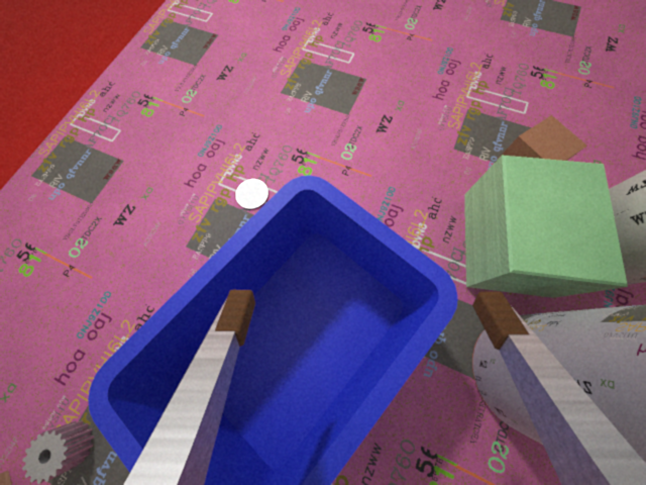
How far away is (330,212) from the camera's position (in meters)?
0.14

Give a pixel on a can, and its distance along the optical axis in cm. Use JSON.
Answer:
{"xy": [588, 357], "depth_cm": 9.4}

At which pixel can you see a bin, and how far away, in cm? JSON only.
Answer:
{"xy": [293, 343], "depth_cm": 17.7}

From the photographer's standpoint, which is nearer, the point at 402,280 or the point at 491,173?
the point at 402,280

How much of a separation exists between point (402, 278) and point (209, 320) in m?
0.11

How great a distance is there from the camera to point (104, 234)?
0.21 metres

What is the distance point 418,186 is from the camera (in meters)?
0.21

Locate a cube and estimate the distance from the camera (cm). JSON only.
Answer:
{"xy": [546, 141], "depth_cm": 18.2}

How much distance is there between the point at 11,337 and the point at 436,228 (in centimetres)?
30.8

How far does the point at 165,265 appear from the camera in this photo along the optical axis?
7.88 inches

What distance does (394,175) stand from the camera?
214mm

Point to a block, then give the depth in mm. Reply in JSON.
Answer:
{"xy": [542, 229], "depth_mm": 143}

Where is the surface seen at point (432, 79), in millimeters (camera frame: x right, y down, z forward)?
(97, -145, 242)

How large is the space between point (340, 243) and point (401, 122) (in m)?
0.12

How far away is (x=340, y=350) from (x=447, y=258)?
0.320ft

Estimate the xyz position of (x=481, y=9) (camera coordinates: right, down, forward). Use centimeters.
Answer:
(15.5, -22.6, 26.5)

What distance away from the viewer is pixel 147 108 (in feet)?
0.81

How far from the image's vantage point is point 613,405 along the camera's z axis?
0.08 m

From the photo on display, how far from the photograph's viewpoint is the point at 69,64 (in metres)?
1.35

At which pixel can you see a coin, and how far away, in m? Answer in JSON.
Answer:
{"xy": [251, 194], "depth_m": 0.212}

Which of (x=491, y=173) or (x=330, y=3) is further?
(x=330, y=3)

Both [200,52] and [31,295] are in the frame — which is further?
[200,52]

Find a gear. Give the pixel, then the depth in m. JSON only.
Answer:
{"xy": [58, 451], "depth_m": 0.151}
